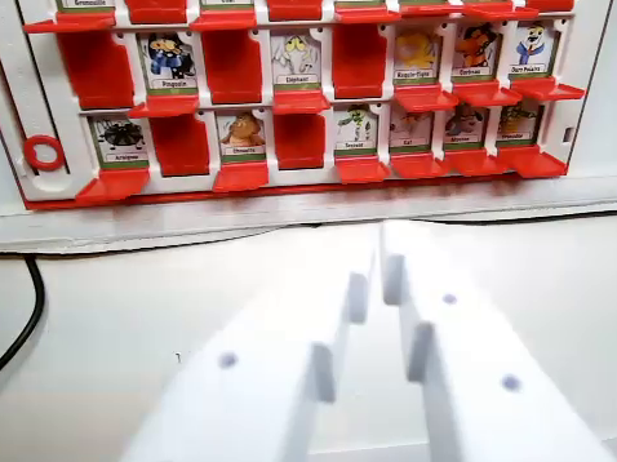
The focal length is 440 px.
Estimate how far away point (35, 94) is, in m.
0.220
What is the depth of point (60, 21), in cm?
20.2
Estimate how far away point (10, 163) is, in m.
0.235
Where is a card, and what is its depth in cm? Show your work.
Pixel: (466, 125)
Edges: (445, 126), (484, 130)
Size in pixels = √((484 - 445)² + (130 - 126)²) = 39 px
Physical size ≈ 2.3 cm
Depth = focal length × physical size / size in pixels = 440 × 2.3 / 39 = 25.9 cm
